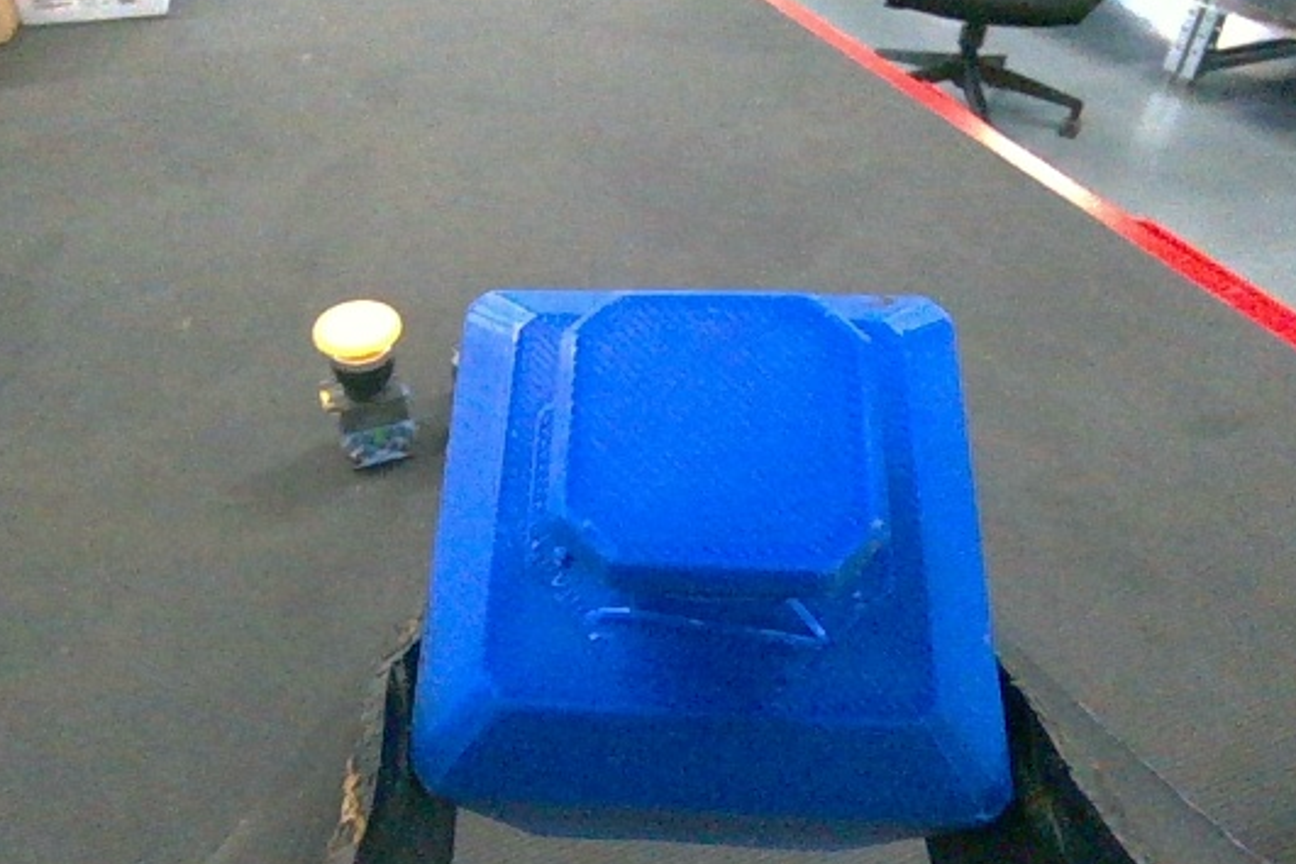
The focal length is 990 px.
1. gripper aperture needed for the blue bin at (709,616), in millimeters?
Somewhere near 43 millimeters.
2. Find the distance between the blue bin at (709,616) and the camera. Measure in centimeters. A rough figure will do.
About 7 centimeters.
